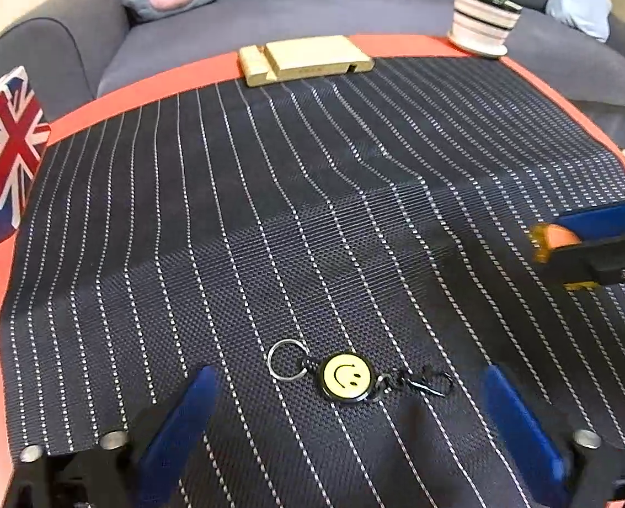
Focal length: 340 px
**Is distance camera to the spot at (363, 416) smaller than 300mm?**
yes

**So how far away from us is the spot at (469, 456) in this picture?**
121mm

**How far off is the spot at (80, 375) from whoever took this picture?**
144mm

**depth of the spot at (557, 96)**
327mm

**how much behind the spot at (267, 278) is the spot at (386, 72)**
141mm

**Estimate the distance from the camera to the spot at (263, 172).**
224mm

